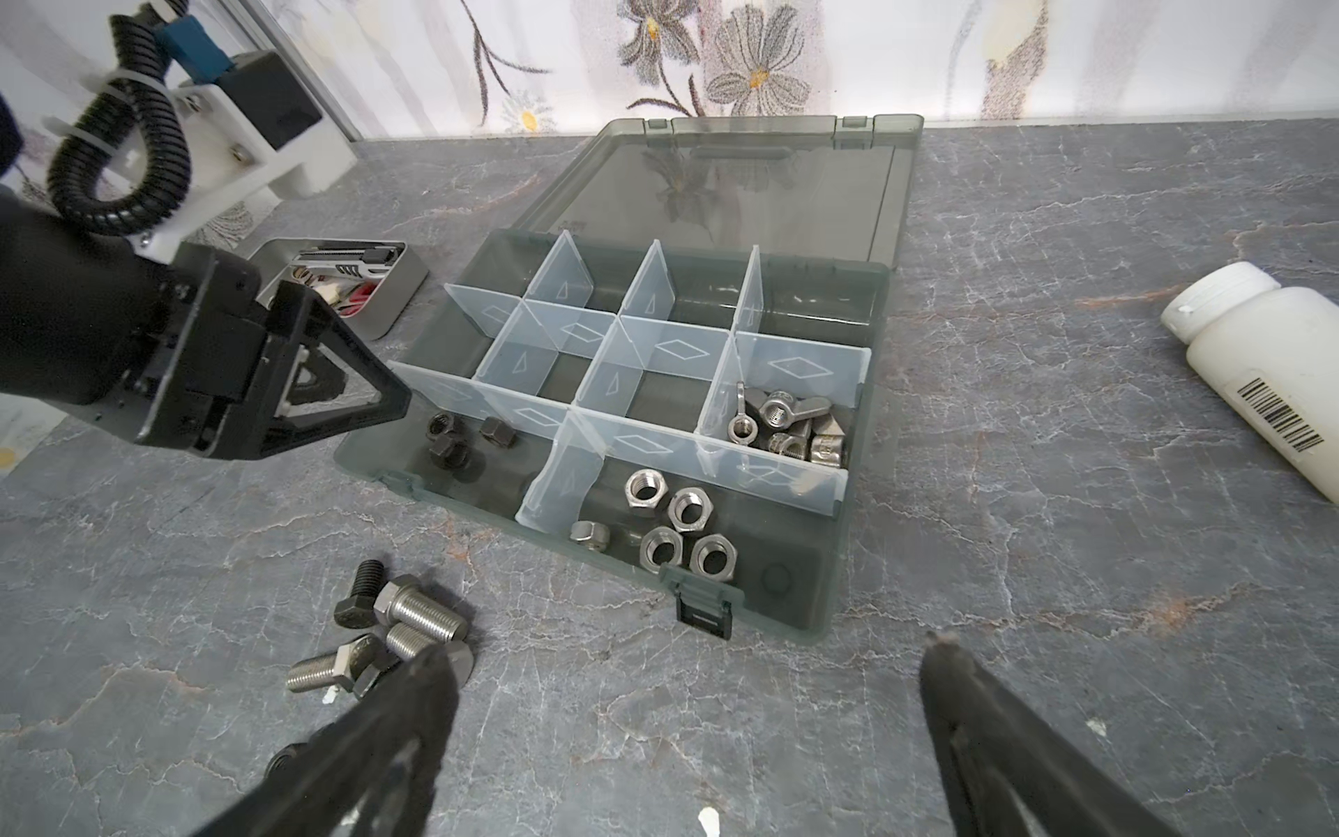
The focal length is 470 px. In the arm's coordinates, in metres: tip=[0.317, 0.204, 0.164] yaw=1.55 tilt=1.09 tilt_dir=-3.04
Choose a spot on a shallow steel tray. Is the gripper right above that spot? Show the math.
Shallow steel tray: pixel (392, 289)
Spot straight below the gripper: (759, 726)
Error right in the image: about -0.291 m
Error up in the image: about 0.306 m
Image right, in the arm's axes = (cos(yaw), sin(yaw)) = (cos(1.55), sin(1.55)) = (0.021, 1.000)
Image up, in the arm's axes = (-sin(yaw), cos(yaw)) = (-1.000, 0.021)
Move = error right * image right + error up * image up = -0.291 * (0.021, 1.000) + 0.306 * (-1.000, 0.021) = (-0.312, -0.285) m
Target = tip + move = (0.317, 0.204) + (-0.312, -0.285) = (0.005, -0.081) m
Distance to move = sqrt((-0.312)^2 + (-0.285)^2) = 0.423 m
Lined up (within 0.02 m)? 0.423 >= 0.02, so no
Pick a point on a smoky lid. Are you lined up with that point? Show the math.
Smoky lid: pixel (761, 189)
Spot straight below the gripper: (759, 726)
Error right in the image: about 0.036 m
Error up in the image: about 0.364 m
Image right, in the arm's axes = (cos(yaw), sin(yaw)) = (cos(1.55), sin(1.55)) = (0.021, 1.000)
Image up, in the arm's axes = (-sin(yaw), cos(yaw)) = (-1.000, 0.021)
Move = error right * image right + error up * image up = 0.036 * (0.021, 1.000) + 0.364 * (-1.000, 0.021) = (-0.363, 0.044) m
Target = tip + move = (0.317, 0.204) + (-0.363, 0.044) = (-0.046, 0.248) m
Distance to move = sqrt((-0.363)^2 + 0.044^2) = 0.366 m
Lined up (within 0.02 m)? 0.366 >= 0.02, so no
